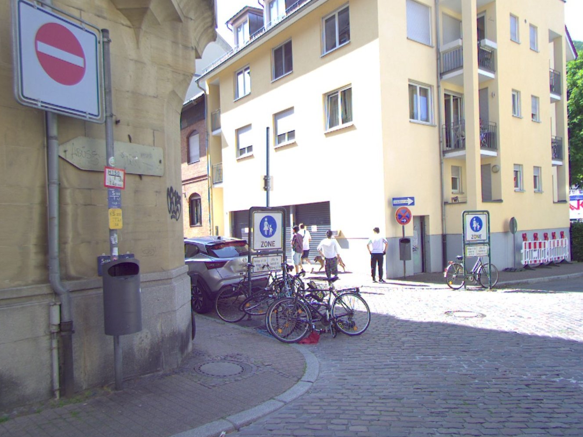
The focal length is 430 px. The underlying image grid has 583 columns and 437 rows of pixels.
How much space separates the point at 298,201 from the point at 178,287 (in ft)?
42.2

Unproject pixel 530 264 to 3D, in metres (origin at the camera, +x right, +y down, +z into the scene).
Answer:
(8.84, 1.66, 16.35)

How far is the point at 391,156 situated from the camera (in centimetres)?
1464

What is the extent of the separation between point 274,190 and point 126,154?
559 inches

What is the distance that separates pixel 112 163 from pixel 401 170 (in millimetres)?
11985

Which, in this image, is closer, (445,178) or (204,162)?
(445,178)

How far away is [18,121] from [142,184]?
138cm

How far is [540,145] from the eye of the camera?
61.4 ft

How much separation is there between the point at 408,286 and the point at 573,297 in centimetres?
367

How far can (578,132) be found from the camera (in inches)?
1639

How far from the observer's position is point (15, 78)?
3427 mm

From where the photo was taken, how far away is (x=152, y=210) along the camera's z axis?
4.95 meters

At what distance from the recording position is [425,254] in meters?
15.9

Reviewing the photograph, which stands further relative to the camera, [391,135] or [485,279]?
[391,135]

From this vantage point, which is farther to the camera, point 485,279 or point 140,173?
point 485,279

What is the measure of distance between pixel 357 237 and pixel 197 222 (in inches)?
490

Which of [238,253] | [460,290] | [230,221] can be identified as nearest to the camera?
[238,253]

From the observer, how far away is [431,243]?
16.0 m

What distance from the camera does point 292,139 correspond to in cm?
1781

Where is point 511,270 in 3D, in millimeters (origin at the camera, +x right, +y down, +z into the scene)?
(7253, 1653, 14594)

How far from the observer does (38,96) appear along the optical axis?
3739mm

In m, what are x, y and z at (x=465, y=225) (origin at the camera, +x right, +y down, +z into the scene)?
(4.87, 0.18, 12.37)

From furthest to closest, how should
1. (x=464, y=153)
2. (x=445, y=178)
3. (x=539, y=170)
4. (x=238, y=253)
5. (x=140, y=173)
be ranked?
1. (x=539, y=170)
2. (x=445, y=178)
3. (x=464, y=153)
4. (x=238, y=253)
5. (x=140, y=173)
